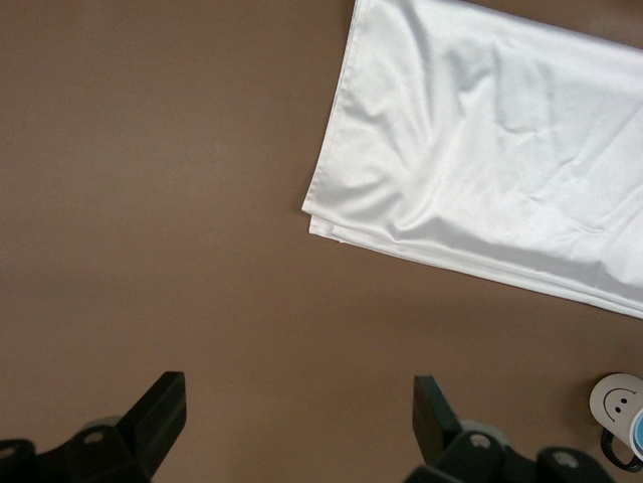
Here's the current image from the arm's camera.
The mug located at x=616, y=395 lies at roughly 54.3cm from the camera.
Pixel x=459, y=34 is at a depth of 52.2cm.
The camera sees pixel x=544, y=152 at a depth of 54.3cm.
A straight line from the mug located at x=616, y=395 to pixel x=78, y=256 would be 78.8cm long.
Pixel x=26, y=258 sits 55.5cm from the camera.
